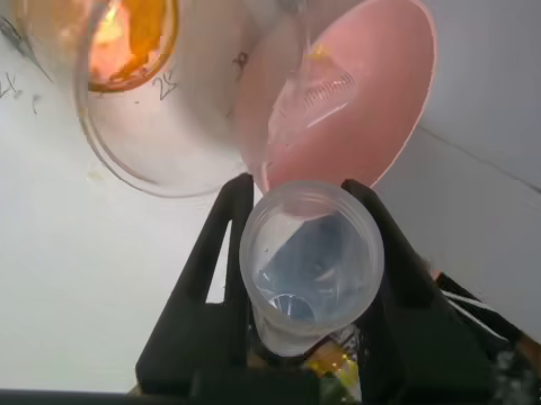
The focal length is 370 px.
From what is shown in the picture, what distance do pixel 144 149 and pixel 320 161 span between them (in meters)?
0.14

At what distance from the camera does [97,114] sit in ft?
0.65

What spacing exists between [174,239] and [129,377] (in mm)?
178

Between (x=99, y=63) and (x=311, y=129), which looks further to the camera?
(x=311, y=129)

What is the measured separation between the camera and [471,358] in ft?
0.22

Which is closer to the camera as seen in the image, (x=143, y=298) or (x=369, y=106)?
(x=369, y=106)

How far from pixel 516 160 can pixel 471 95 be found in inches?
3.08

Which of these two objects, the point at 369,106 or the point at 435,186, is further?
the point at 435,186

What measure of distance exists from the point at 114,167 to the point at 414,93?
212 mm

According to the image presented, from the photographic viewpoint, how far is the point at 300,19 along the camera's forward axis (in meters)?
0.19

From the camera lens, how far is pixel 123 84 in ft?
0.64

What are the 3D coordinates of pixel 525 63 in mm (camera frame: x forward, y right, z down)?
(270, 188, -102)

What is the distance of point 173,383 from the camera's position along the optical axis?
0.06 metres

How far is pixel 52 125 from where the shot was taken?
18.7 cm

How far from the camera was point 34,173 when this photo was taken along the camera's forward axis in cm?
19.5

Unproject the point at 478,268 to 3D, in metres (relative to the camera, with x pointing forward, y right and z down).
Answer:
(0.574, 0.327, 0.104)

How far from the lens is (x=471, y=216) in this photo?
480mm
